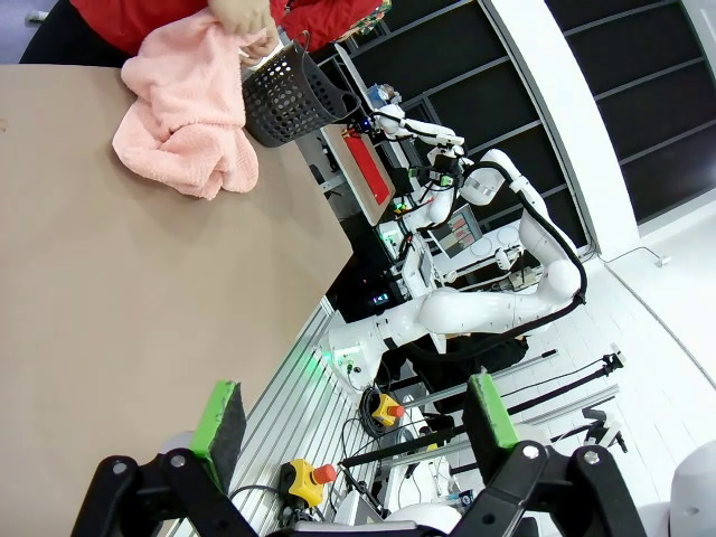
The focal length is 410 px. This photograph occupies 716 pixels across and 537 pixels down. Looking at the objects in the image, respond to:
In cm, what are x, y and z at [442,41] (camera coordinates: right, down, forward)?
(100.5, -274.0, 416.5)

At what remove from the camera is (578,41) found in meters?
3.593

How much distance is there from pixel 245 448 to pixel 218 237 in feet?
1.303

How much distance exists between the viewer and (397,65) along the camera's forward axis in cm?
439.8

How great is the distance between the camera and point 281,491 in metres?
0.710

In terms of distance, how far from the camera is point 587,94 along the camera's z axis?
3762 millimetres

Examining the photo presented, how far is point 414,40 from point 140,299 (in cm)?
478.8

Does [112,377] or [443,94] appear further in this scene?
[443,94]

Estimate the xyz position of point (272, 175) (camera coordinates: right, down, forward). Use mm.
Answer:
(-206, -243, 955)

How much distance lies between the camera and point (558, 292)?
0.937 meters

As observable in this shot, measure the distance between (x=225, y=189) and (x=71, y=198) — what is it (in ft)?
1.170

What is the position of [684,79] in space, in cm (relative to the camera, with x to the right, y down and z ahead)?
(405.6, -241.8, 340.5)

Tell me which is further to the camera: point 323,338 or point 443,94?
point 443,94

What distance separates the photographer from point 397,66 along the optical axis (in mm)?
4405

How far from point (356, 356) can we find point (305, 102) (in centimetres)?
68.8

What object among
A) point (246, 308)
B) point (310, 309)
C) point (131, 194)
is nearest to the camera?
point (131, 194)

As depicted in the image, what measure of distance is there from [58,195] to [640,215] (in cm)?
564.8

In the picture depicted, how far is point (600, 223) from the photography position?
4334mm

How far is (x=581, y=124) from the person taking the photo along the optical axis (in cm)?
393.2

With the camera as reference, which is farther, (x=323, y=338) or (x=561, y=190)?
(x=561, y=190)

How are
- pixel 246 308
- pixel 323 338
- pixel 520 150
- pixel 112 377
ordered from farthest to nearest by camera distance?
pixel 520 150, pixel 323 338, pixel 246 308, pixel 112 377

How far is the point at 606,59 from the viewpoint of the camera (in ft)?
11.802

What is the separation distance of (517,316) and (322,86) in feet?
2.685
